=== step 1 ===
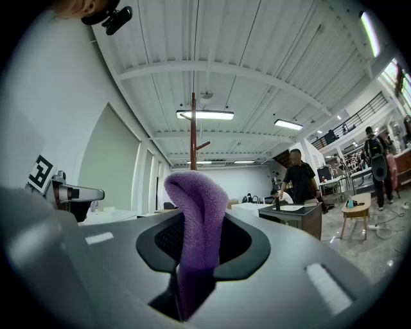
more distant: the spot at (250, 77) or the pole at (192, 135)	the spot at (250, 77)
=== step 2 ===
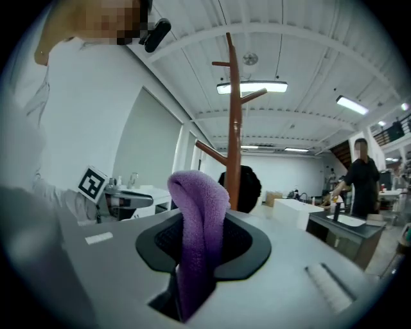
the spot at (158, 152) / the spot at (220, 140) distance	2.76m
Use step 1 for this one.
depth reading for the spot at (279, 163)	5.04m
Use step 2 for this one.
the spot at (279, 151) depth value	3.74m
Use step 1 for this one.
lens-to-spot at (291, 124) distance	2.03m
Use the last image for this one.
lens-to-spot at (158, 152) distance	1.88m
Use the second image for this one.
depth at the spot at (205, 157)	4.14m
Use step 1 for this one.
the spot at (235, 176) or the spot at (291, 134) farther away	the spot at (235, 176)
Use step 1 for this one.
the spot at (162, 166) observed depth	3.87m
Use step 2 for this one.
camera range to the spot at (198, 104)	2.25m
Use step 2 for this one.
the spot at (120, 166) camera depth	1.15m
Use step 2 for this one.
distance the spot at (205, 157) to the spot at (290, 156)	3.84m
